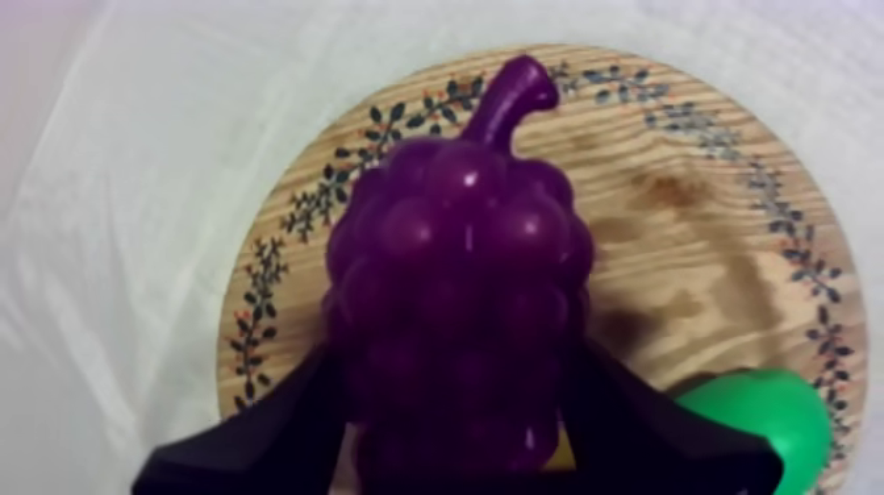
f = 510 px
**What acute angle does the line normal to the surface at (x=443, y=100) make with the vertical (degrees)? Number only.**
7

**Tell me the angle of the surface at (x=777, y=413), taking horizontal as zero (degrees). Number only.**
29

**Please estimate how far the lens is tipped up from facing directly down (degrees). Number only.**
11

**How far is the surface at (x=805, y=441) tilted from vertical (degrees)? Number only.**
78

